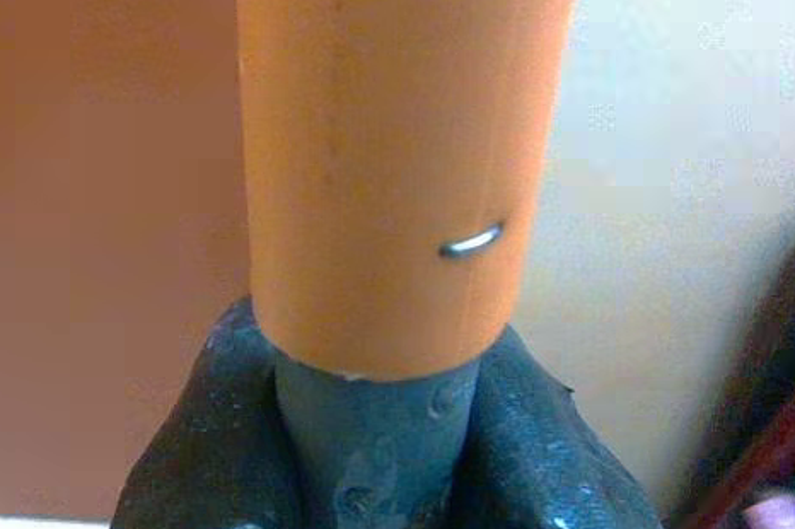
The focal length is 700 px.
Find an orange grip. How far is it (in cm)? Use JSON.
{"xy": [403, 12], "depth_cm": 5.2}
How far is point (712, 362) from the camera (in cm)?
85.7
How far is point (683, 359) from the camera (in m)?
0.856
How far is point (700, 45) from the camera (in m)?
0.623
